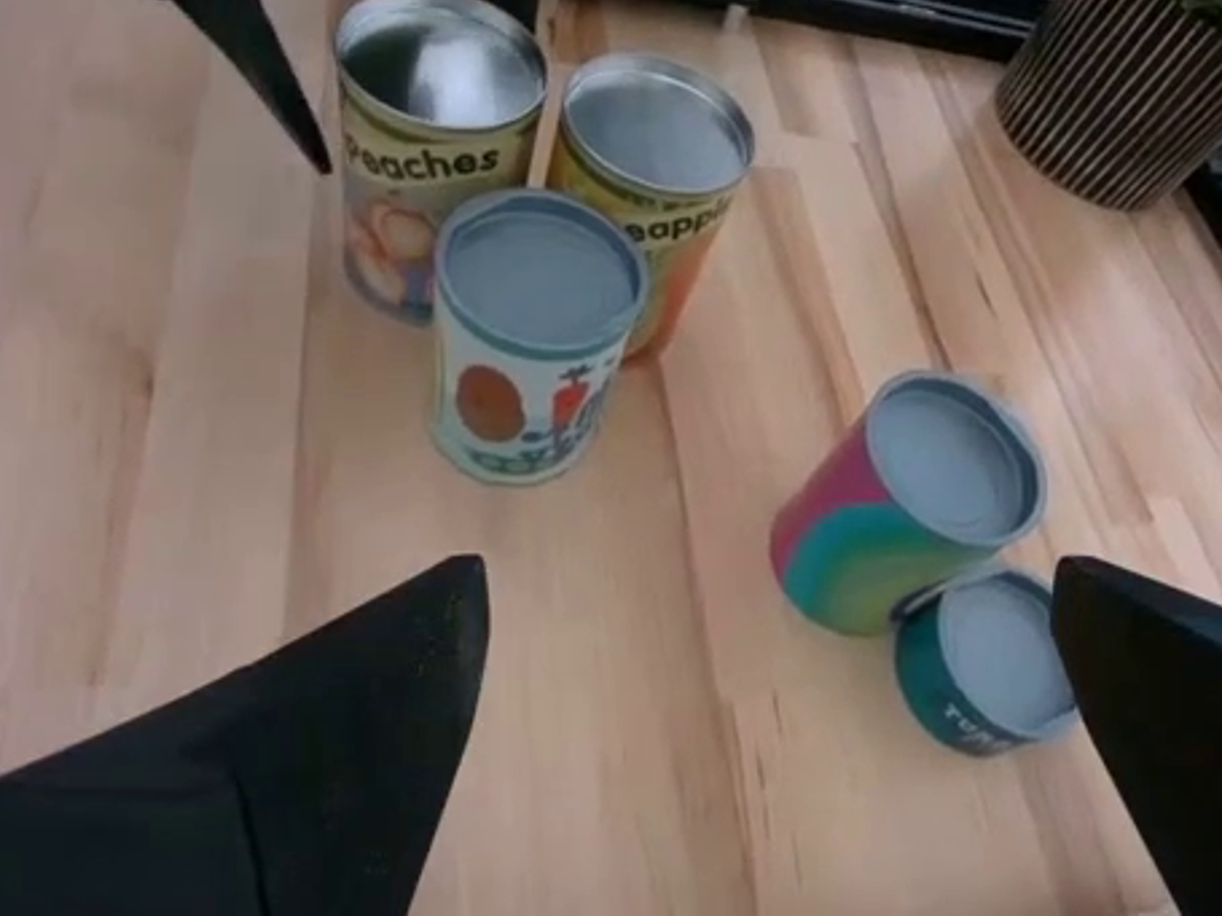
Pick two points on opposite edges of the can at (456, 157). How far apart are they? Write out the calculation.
True size ≈ 6.0 cm
Edge pixels: (345, 157), (530, 157)
Apparent size = 530 − 345 = 185 px
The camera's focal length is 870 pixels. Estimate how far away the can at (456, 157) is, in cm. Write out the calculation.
Distance from the camera = focal length × true size / apparent size = 870 × 6.0 / 185 = 28.2 cm
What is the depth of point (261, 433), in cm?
29.9
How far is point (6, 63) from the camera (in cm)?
34.5
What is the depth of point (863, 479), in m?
0.273
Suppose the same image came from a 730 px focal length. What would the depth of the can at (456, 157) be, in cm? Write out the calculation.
Distance from the camera = focal length × true size / apparent size = 730 × 6.0 / 185 = 23.7 cm
